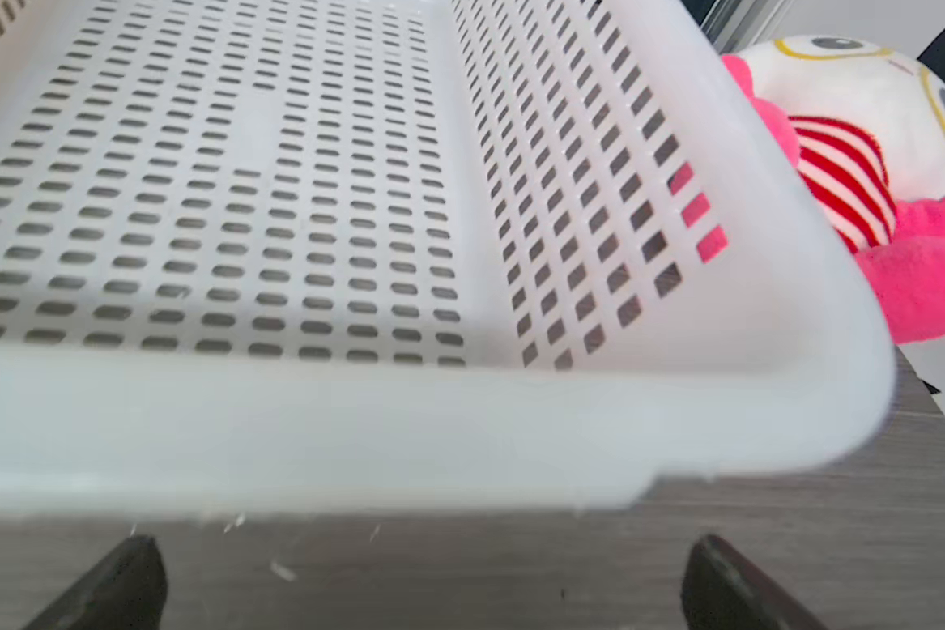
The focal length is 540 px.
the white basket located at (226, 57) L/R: left
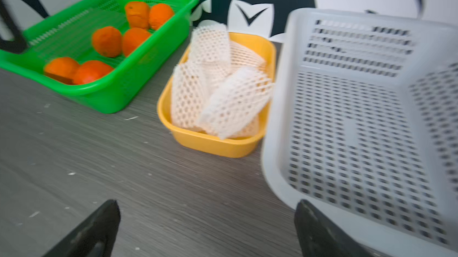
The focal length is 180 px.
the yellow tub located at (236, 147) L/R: right
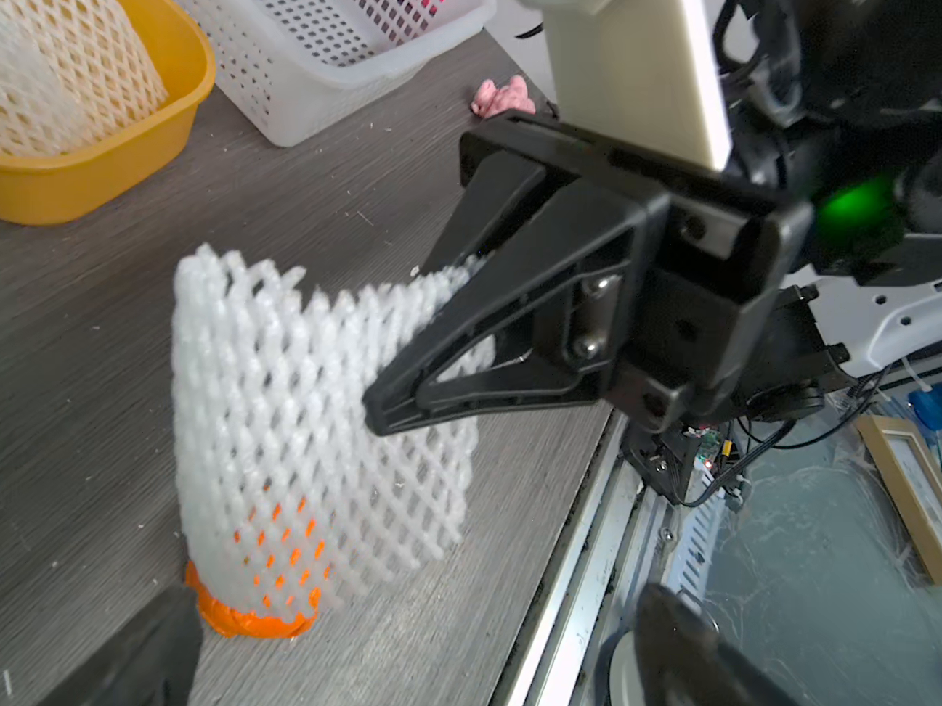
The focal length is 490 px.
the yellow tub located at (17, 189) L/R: left
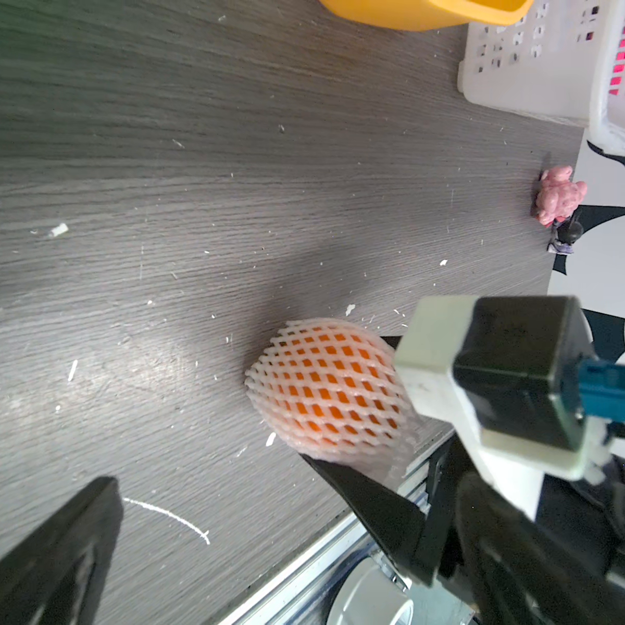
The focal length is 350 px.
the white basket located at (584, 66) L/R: right
